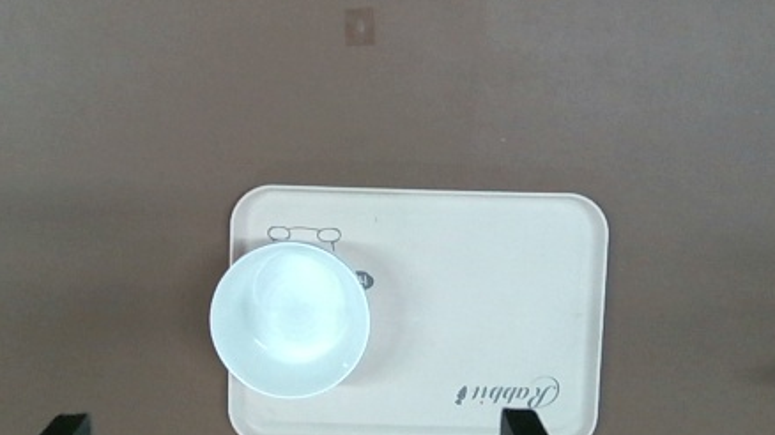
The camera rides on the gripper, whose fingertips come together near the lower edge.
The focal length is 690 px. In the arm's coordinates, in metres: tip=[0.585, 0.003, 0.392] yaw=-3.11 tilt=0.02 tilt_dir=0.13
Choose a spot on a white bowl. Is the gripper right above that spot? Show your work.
White bowl: pixel (289, 322)
Where the gripper would land: (339, 197)
Offset right in the picture ≈ -0.042 m
Offset up in the picture ≈ -0.099 m
Picture right, in the arm's axes = (cos(yaw), sin(yaw)) = (cos(-3.11), sin(-3.11)) = (-1.000, -0.032)
Picture up, in the arm's axes = (-sin(yaw), cos(yaw)) = (0.032, -1.000)
Move = offset right × picture right + offset up × picture up = -0.042 × (-1.000, -0.032) + (-0.099) × (0.032, -1.000) = (0.039, 0.100) m
Target = tip + move = (0.585, 0.003) + (0.039, 0.100) = (0.624, 0.103) m
Length of the move = √(0.039² + 0.100²) = 0.107 m
Lined up (within 0.02 m)? 0.107 ≥ 0.02, so no
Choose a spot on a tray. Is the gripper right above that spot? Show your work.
Tray: pixel (515, 283)
Where the gripper would land: (339, 197)
Offset right in the picture ≈ 0.144 m
Offset up in the picture ≈ -0.074 m
Picture right, in the arm's axes = (cos(yaw), sin(yaw)) = (cos(-3.11), sin(-3.11)) = (-1.000, -0.032)
Picture up, in the arm's axes = (-sin(yaw), cos(yaw)) = (0.032, -1.000)
Move = offset right × picture right + offset up × picture up = 0.144 × (-1.000, -0.032) + (-0.074) × (0.032, -1.000) = (-0.146, 0.069) m
Target = tip + move = (0.585, 0.003) + (-0.146, 0.069) = (0.439, 0.072) m
Length of the move = √((-0.146)² + 0.069²) = 0.161 m
Lined up (within 0.02 m)? 0.161 ≥ 0.02, so no
